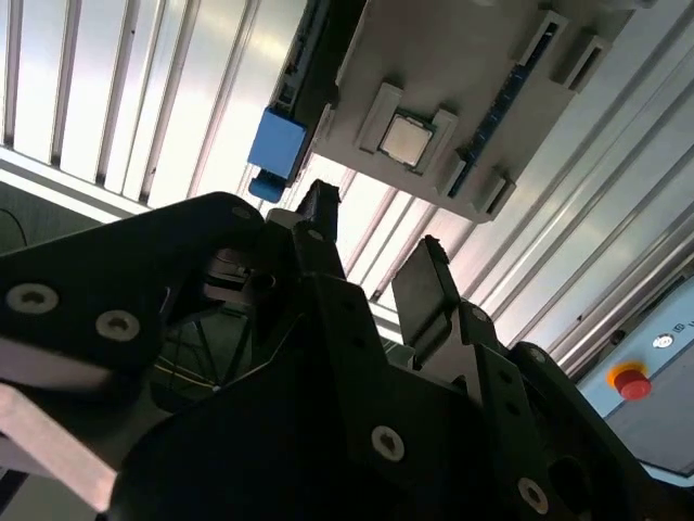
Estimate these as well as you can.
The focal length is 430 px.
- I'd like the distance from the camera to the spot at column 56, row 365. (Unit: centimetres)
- 5.9 centimetres
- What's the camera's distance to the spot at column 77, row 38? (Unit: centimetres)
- 32.6 centimetres
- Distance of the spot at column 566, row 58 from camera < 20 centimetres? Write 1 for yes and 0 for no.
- 0
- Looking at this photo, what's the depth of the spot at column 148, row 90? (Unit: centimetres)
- 34.3 centimetres
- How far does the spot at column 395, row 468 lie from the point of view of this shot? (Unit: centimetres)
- 6.1 centimetres
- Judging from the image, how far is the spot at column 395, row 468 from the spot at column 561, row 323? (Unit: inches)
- 17.4 inches
